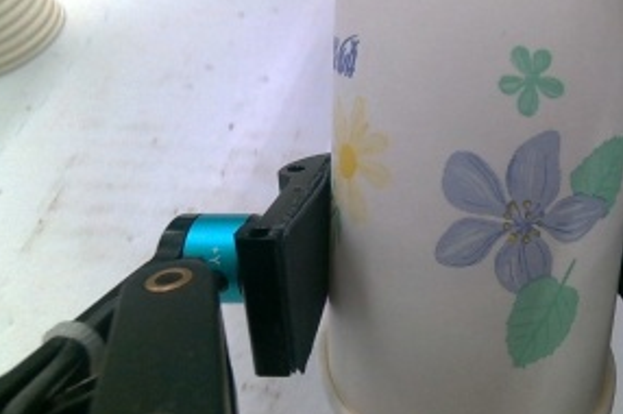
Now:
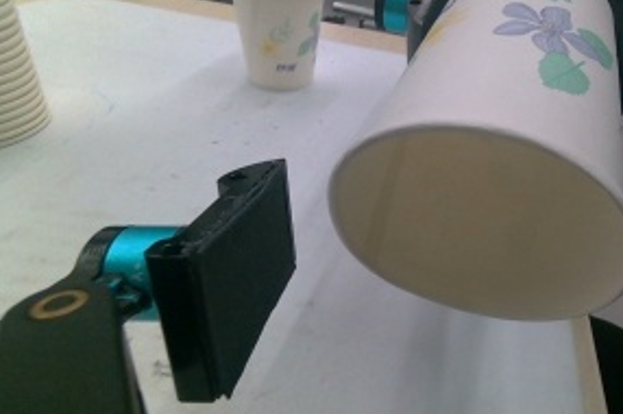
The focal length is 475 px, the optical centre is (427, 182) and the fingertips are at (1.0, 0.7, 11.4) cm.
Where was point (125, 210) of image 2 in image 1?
[170, 118]
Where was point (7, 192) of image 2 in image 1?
[54, 112]
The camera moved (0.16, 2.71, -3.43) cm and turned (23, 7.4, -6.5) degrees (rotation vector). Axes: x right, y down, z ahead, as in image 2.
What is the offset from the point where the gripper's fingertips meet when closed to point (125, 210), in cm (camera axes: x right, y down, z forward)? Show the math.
In image 1: (170, 118)
Lens distortion: small
With the camera's turn undone = (170, 118) rotated by (-23, -7.4, 6.5) degrees = (78, 279)
Disparity in y = 279 - 210 = 69 px
Pixels from centre = 279 - 182 = 97 px
Depth = (focal length * move down - pixels from centre * move ahead) / disparity = (475 * 2.71 - 97 * (-3.43)) / 69 = (1287.25 - (-332.71)) / 69 = 1619.96 / 69 = 23.5 cm
Right of the camera ≈ -15.1 cm
Down from the camera ≈ 1.4 cm
Offset = (right, down, depth) - fingertips = (-15.1, 1.4, 23.5) - (1.0, 0.7, 11.4) = (-16.1, 0.7, 12.1) cm
Between the fingers? no
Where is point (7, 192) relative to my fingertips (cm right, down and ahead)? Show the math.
In image 1: (54, 112)
Lens distortion: small
With the camera's turn undone = (54, 112) rotated by (-23, -7.4, 6.5) degrees = (-58, 257)
Disparity in x = -58 - 7 = -65 px
Pixels from centre = -58 - 427 = -485 px
Depth = (focal length * move right - pixels from centre * move ahead) / disparity = (475 * 0.16 - (-485) * (-3.43)) / (-65) = (76 - 1663.55) / (-65) = -1587.55 / (-65) = 24.4 cm
Right of the camera ≈ -21.9 cm
Down from the camera ≈ 0.5 cm
Offset = (right, down, depth) - fingertips = (-21.9, 0.5, 24.4) - (1.0, 0.7, 11.4) = (-22.9, -0.2, 13.0) cm
Between the fingers? no
